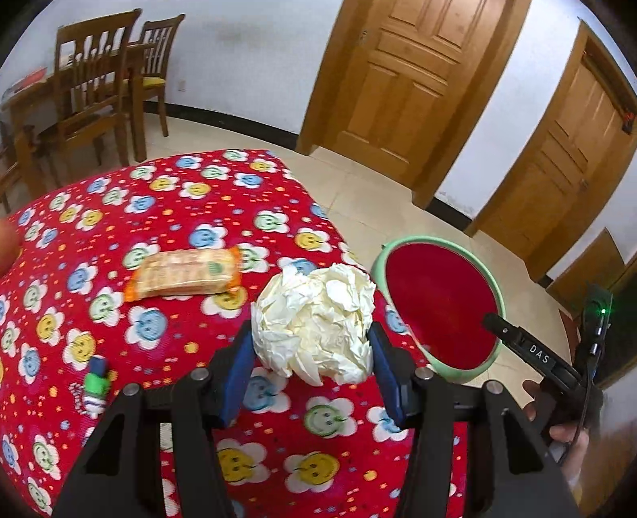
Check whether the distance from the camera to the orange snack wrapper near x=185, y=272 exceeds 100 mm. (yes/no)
yes
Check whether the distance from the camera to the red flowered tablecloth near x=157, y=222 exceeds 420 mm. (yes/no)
no
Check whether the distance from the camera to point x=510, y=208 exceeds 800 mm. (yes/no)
yes
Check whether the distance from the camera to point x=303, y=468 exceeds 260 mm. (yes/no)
no
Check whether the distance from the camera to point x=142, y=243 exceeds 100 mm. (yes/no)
yes
